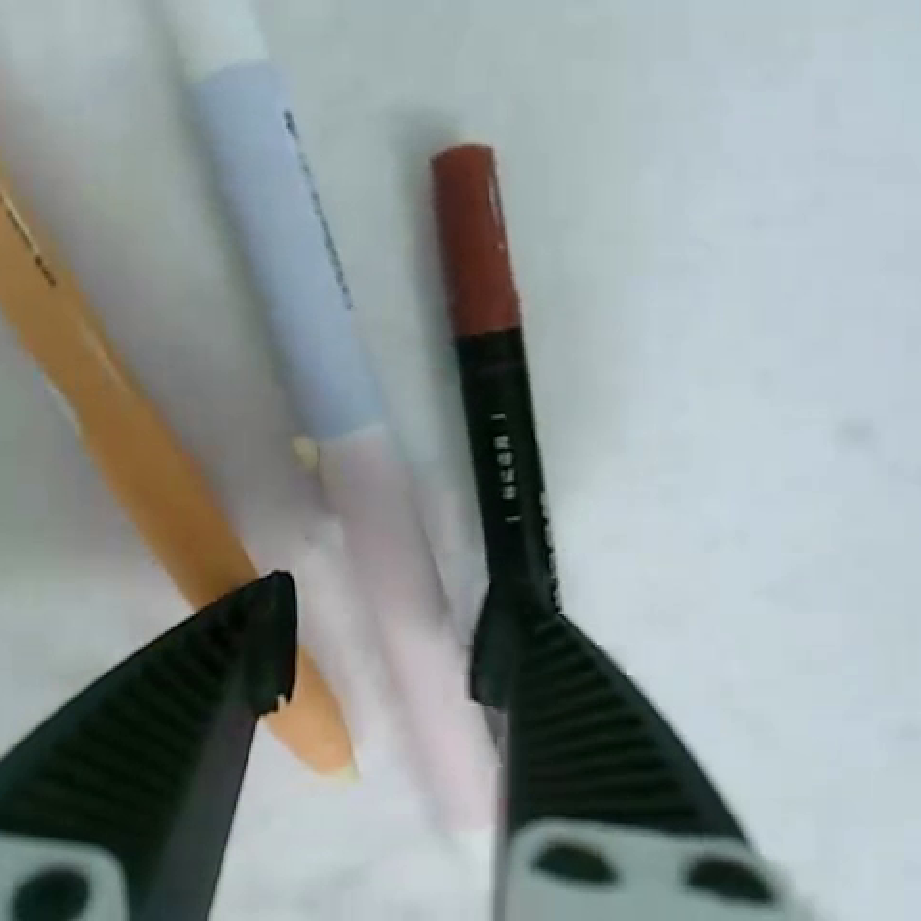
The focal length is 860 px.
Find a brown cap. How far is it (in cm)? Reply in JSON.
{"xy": [484, 306], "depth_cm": 12.5}
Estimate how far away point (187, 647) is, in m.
0.108
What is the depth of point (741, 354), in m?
0.147
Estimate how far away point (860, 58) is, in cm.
14.0
